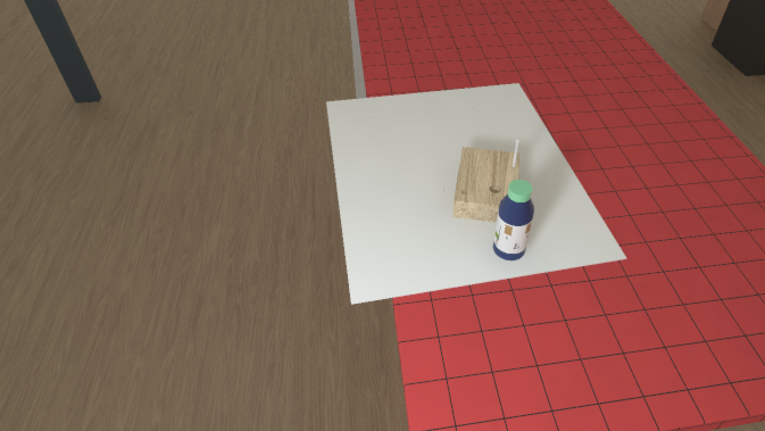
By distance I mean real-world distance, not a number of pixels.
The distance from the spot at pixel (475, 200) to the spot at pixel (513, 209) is 10.5 cm.
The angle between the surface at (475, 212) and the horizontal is 90°.
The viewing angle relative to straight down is 44°.
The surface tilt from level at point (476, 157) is 0°.
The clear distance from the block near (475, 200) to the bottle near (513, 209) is 2.3 cm.
